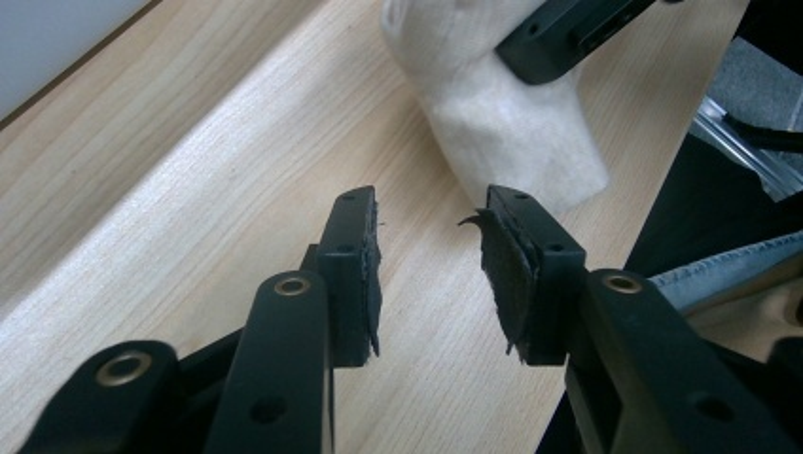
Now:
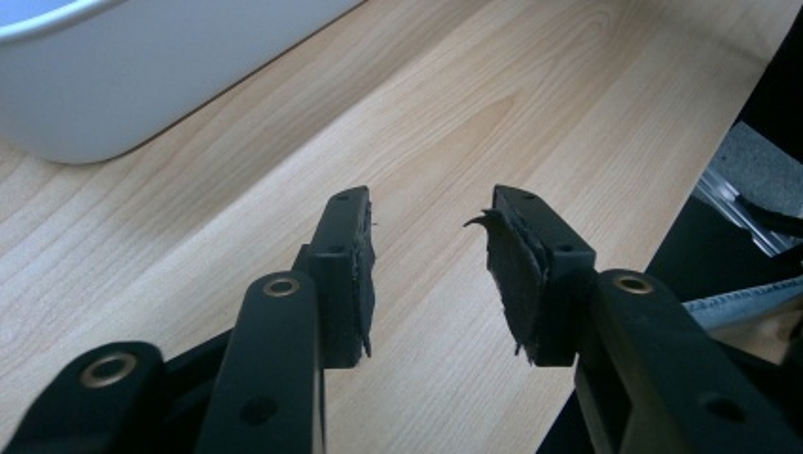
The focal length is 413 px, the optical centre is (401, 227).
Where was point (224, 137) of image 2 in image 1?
[12, 196]
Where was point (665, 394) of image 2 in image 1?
on the gripper
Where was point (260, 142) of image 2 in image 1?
[70, 196]
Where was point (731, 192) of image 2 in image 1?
[718, 110]
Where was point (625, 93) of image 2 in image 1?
hidden
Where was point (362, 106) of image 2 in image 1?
[219, 118]
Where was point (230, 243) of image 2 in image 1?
[37, 351]
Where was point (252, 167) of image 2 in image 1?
[62, 234]
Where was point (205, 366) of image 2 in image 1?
on the gripper
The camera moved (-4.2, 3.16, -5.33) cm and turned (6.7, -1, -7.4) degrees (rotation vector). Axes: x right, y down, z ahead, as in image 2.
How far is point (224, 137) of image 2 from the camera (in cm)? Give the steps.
Match in image 1: (12, 196)
Lens distortion: small
With the camera's turn undone = (12, 196) rotated by (-6.7, 1, 7.4) degrees = (33, 196)
Shift in x = 33 - 224 = -191 px
Pixels from centre = 33 - 401 = -368 px
Depth = (focal length * move right - pixels from centre * move ahead) / shift = (413 * (-4.2) - (-368) * (-5.33)) / (-191) = (-1734.6 - 1961.44) / (-191) = -3696.04 / (-191) = 19.4 cm
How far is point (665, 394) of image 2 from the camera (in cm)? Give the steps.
Match in image 1: it moves with the camera, so can't triangulate
Depth by eye ≈ 5.2 cm
